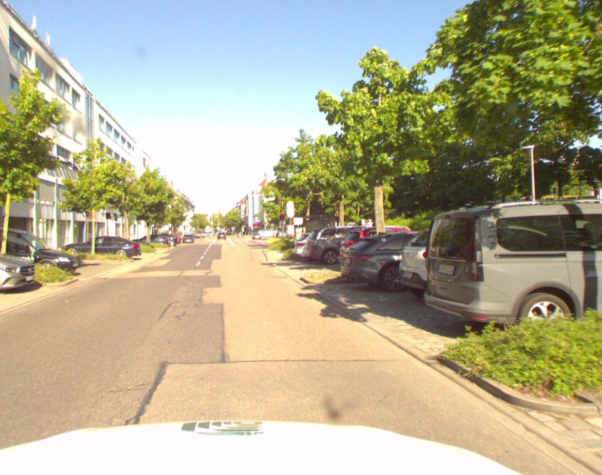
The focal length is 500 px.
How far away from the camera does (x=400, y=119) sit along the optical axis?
15070 millimetres

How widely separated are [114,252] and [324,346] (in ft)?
72.6

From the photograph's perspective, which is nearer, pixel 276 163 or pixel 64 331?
pixel 64 331

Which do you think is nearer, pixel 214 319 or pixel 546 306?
pixel 546 306

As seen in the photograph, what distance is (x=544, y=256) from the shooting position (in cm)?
704

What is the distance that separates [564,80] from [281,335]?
4.58m

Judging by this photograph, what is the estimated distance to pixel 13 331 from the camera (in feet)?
23.7

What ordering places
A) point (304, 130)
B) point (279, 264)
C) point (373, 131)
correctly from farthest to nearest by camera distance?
point (304, 130) > point (279, 264) > point (373, 131)

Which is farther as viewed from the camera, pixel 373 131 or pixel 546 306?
pixel 373 131

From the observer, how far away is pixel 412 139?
14958 millimetres

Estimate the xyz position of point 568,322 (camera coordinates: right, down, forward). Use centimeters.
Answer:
(263, 85, 564)

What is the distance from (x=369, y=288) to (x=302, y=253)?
11412 mm

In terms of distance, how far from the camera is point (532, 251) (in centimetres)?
692

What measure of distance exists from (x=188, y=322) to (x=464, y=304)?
4196 mm

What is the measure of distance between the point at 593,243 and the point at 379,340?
9.54ft

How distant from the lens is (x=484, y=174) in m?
38.6

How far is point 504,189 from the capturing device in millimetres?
32340

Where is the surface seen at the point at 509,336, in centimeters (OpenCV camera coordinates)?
(211, 102, 573)

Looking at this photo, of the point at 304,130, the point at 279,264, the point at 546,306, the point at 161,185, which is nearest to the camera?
the point at 546,306

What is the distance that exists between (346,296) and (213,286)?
394 cm

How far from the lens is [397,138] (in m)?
14.8

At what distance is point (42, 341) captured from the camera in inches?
257

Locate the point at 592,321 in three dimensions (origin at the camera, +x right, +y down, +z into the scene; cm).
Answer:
(290, 85, 573)
